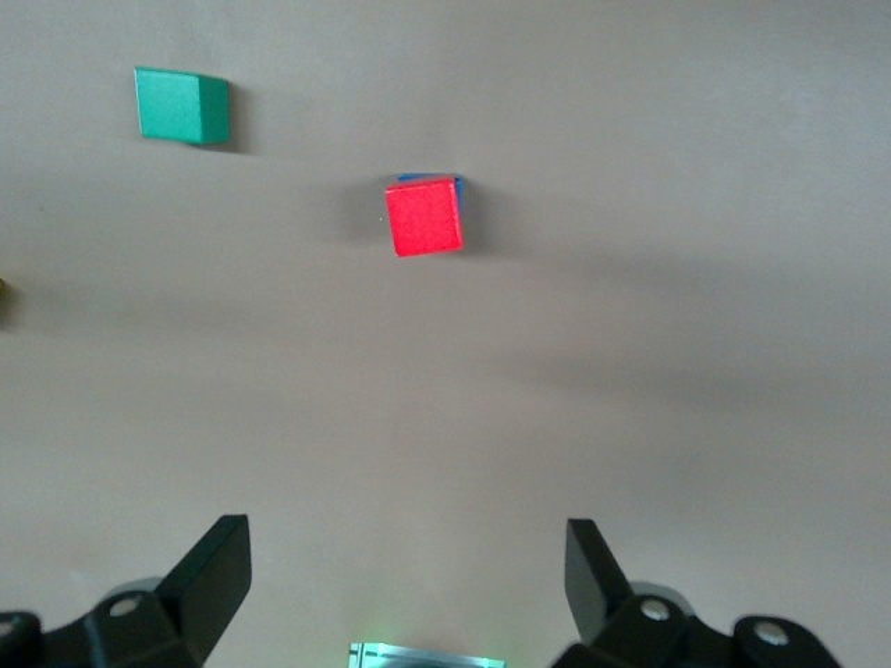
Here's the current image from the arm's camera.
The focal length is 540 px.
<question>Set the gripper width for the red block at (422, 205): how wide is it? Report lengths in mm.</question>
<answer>About 49 mm.</answer>
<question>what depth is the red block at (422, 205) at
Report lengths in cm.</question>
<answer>About 38 cm.</answer>
